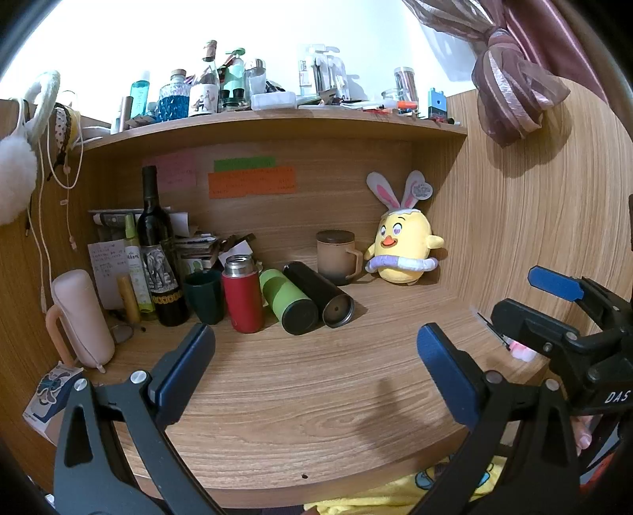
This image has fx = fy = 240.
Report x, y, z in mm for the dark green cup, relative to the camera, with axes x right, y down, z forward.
(-191, 53, 375)

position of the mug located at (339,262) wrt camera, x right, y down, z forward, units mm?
(51, 11, 541)

